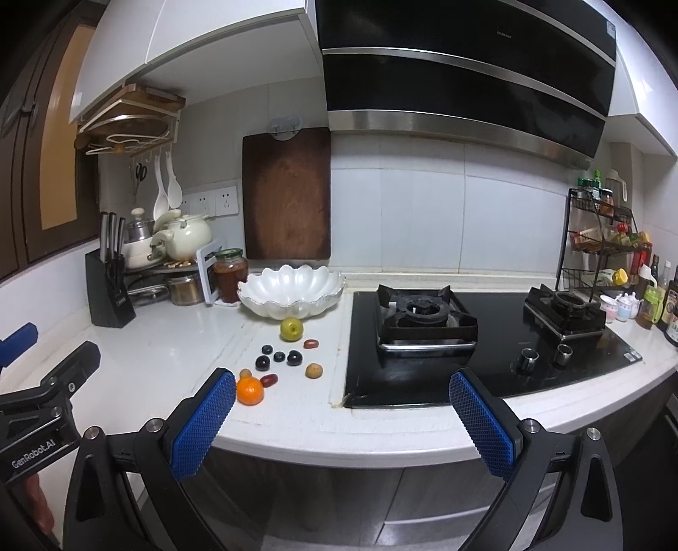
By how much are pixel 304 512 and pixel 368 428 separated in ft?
1.162

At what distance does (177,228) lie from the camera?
0.627 metres

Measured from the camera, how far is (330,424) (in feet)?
1.072

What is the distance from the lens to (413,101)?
0.496 meters

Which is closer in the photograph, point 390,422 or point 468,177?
point 390,422

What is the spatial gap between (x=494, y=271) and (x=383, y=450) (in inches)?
28.38

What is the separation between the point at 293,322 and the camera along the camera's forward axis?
0.518 meters

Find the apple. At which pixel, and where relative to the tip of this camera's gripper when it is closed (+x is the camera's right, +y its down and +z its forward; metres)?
(292, 329), offset (-0.102, 0.040, 0.383)

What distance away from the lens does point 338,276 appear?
0.717m

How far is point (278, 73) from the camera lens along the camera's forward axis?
0.526 meters

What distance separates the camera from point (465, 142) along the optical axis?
0.626m

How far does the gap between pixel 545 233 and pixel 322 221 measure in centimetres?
77.1

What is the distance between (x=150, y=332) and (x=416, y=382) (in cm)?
64.0

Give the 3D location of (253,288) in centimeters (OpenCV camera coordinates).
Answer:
(-24.9, -0.8, 70.1)

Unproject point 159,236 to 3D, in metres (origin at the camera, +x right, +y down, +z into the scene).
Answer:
(-0.510, -0.153, 0.588)

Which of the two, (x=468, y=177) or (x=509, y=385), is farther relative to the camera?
(x=468, y=177)

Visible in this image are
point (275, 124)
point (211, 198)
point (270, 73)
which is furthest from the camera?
point (211, 198)

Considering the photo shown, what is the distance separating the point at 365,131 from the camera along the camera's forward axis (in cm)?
64.3

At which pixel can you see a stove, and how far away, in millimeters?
[466,339], 470 millimeters

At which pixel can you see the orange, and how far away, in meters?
[249,390], 0.348 meters
